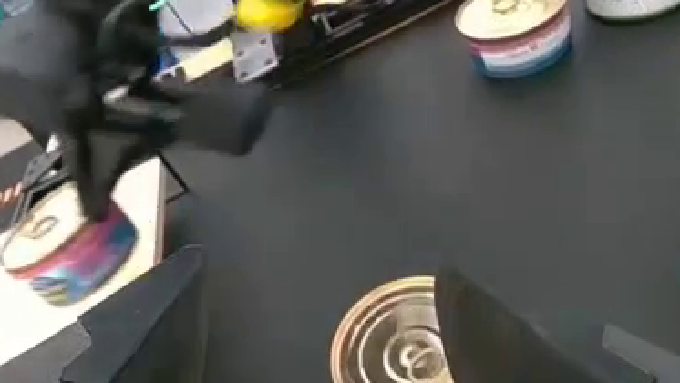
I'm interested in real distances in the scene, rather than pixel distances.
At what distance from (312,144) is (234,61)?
20.0 centimetres

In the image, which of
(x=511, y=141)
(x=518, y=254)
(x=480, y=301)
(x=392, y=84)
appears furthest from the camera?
(x=392, y=84)

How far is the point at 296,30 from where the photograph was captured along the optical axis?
640 millimetres

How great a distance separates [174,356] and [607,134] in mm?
402

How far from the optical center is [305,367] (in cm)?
38.0

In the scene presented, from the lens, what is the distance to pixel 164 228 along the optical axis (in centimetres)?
53.9

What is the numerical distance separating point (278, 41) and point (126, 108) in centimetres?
37.0

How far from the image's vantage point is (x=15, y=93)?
25.1 cm

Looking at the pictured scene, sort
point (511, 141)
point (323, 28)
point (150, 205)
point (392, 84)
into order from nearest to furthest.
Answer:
1. point (511, 141)
2. point (150, 205)
3. point (392, 84)
4. point (323, 28)

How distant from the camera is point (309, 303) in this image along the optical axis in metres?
0.416

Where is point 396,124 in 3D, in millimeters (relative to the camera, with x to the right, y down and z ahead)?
(46, -57, 514)

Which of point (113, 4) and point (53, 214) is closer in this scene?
point (113, 4)

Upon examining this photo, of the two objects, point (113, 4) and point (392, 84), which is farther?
point (392, 84)

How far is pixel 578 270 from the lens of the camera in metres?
0.357

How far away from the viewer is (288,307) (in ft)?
1.376

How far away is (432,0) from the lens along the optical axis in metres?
0.627

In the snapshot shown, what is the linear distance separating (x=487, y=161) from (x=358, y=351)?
0.619 feet

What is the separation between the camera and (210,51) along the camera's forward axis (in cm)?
75.4

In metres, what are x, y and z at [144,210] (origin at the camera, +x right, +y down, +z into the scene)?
(-0.169, 0.017, 0.496)

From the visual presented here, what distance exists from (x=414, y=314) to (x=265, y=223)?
198mm

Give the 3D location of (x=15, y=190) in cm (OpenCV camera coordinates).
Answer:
(-151.9, -0.3, 260.2)

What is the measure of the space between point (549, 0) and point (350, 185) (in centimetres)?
21.0

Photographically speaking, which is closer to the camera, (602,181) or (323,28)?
(602,181)
